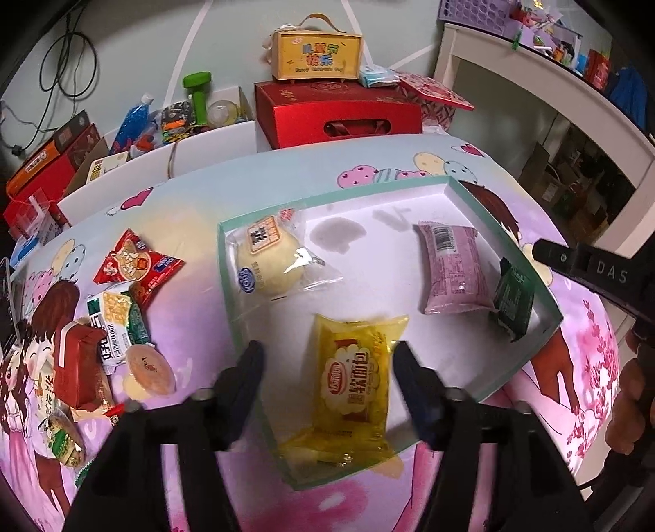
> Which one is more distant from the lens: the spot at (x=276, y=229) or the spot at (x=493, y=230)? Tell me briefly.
That's the spot at (x=493, y=230).
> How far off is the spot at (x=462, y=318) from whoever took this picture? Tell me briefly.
Close to 0.204 m.
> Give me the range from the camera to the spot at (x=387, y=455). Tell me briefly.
It's about 0.124 m away.
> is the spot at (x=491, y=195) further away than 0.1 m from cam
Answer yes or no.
yes
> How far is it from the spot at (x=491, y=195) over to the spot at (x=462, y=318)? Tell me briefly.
Around 0.226 m.
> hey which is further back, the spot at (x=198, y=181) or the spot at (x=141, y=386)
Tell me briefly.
The spot at (x=198, y=181) sits farther back.
